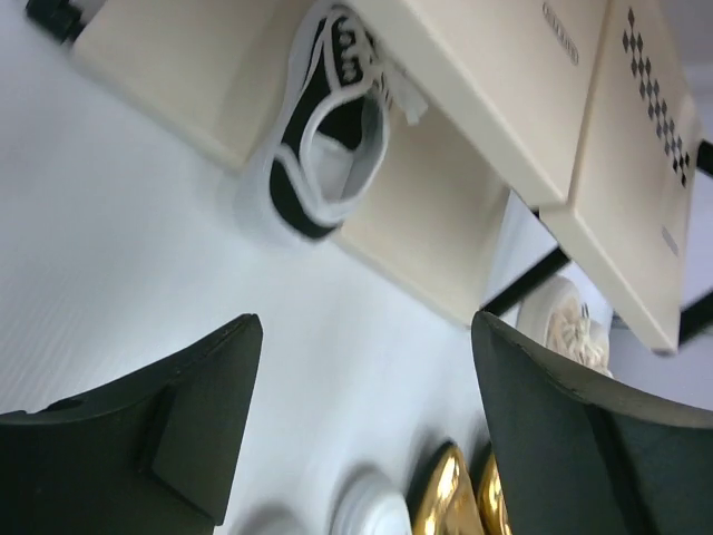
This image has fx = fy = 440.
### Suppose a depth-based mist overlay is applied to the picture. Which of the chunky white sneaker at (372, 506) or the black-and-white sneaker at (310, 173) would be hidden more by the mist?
The chunky white sneaker

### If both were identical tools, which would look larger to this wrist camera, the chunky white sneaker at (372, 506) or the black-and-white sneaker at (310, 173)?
The black-and-white sneaker

